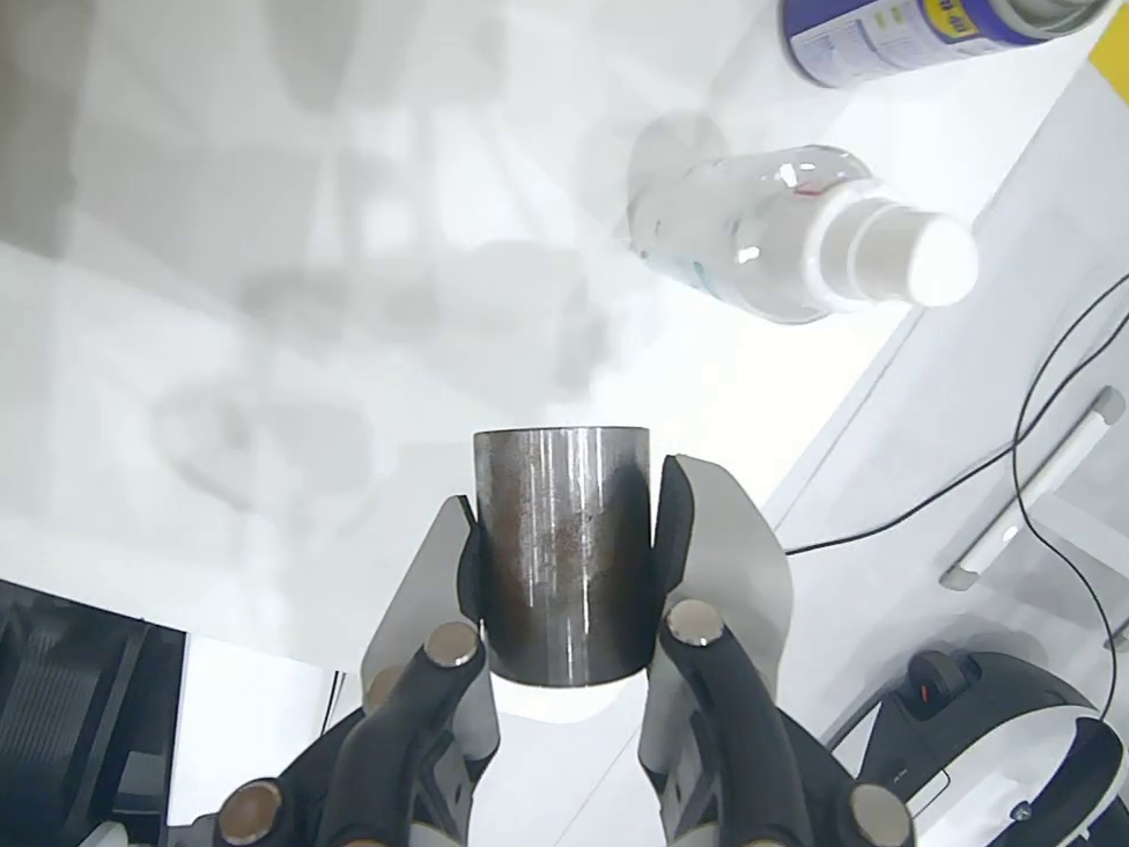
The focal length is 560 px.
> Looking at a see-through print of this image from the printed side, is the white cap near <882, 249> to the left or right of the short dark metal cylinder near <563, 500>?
Right.
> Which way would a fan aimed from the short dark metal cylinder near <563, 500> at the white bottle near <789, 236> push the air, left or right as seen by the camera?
Right.
